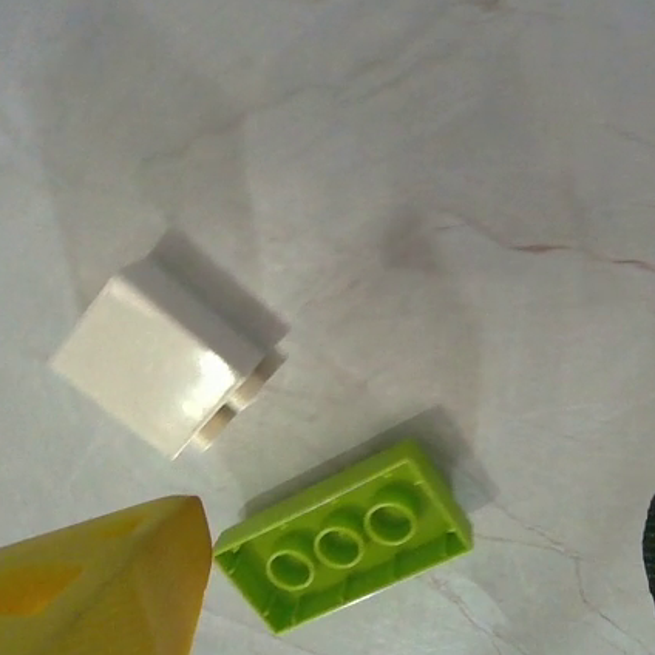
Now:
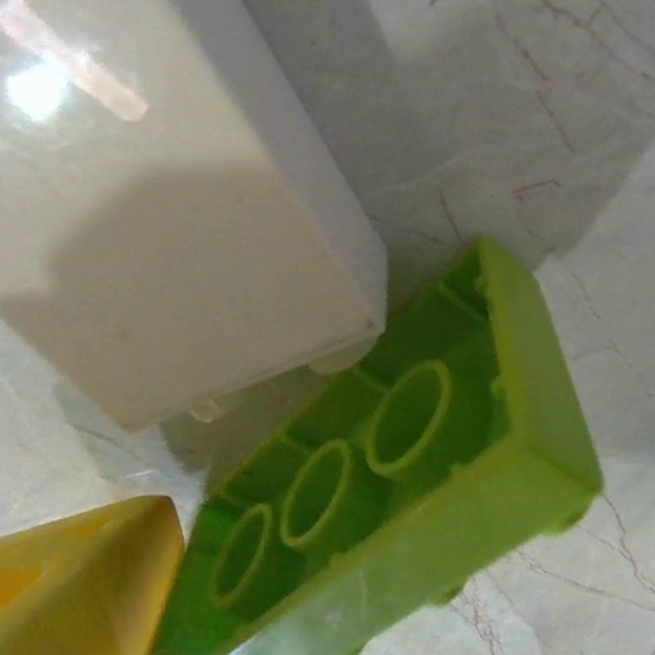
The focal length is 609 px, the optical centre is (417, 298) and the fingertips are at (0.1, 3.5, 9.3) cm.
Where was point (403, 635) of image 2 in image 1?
[397, 609]
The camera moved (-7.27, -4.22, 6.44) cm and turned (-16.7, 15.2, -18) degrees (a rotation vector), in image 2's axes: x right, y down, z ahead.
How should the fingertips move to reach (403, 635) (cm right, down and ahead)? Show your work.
Match in image 1: (397, 609)
Lens distortion: small
With the camera's turn undone = (397, 609) rotated by (16.7, -15.2, 18) degrees = (174, 378)
Shift in y = 378 − 635 = -257 px
Pixels from centre = 378 − 298 = 80 px
Depth = (focal length × move down − pixels from centre × move ahead) ÷ shift = (609 × (-4.22) − 80 × 6.44) ÷ (-257) = (-2569.98 − 515.2) ÷ (-257) = -3085.18 ÷ (-257) = 12.0 cm
Right of the camera = (x − centre x) × depth ÷ focal length = (403 − 417) × 12.0 ÷ 609 = -0.3 cm
Down from the camera = (y − centre y) × depth ÷ focal length = (635 − 298) × 12.0 ÷ 609 = 6.6 cm
Offset = (right, down, depth) − fingertips = (-0.3, 6.6, 12.0) − (0.1, 3.5, 9.3) = (-0.4, 3.1, 2.7) cm
Would closing now pinch that exact spot? no
